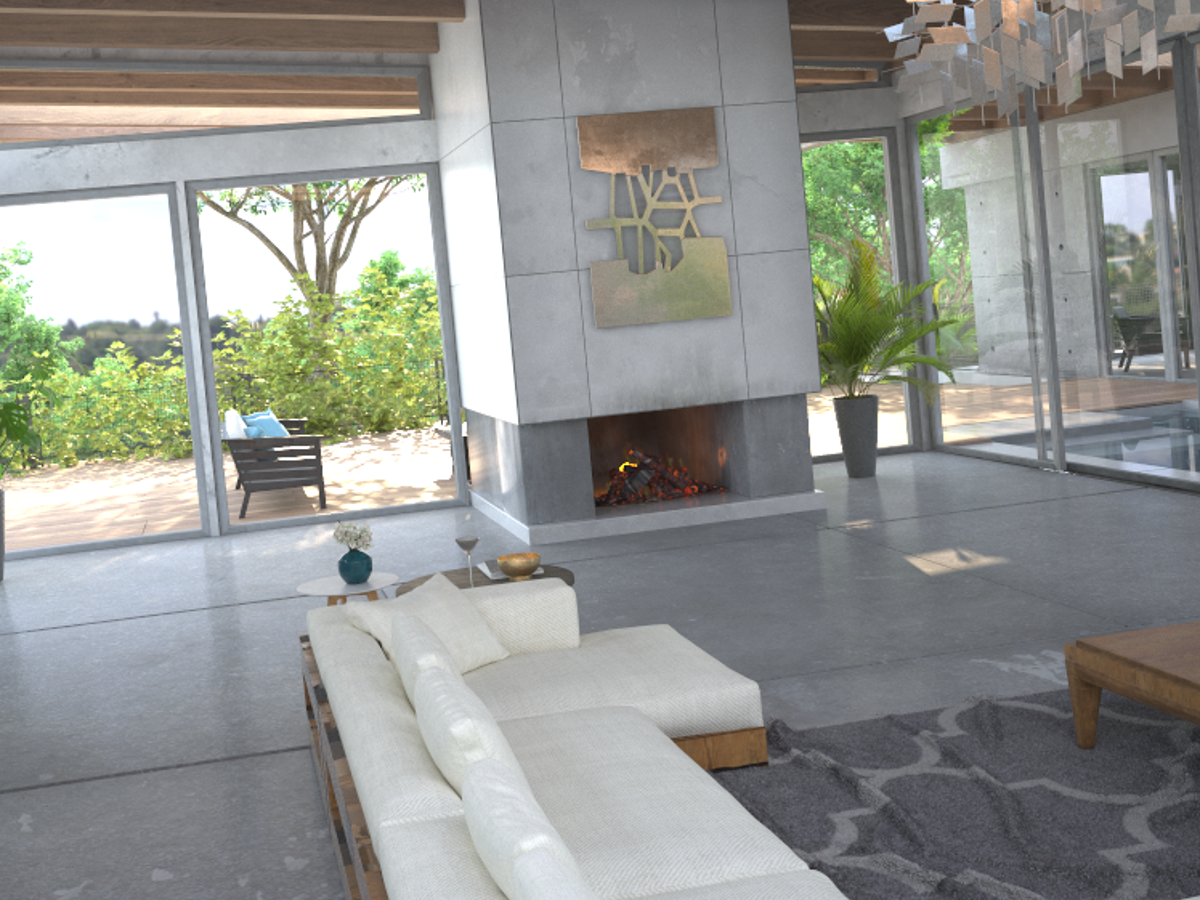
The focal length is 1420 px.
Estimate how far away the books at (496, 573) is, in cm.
594.1
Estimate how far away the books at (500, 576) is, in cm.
594.2
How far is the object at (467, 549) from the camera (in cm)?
555.3
